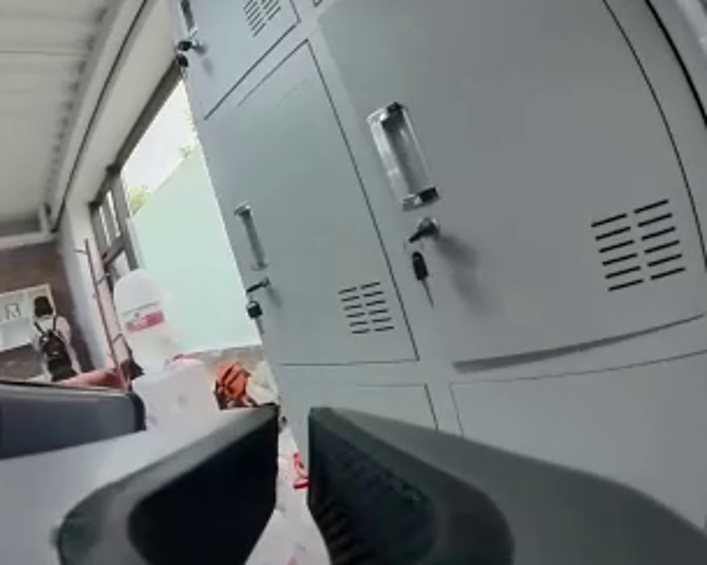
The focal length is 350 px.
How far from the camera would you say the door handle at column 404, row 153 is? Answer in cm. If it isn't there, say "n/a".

34.8

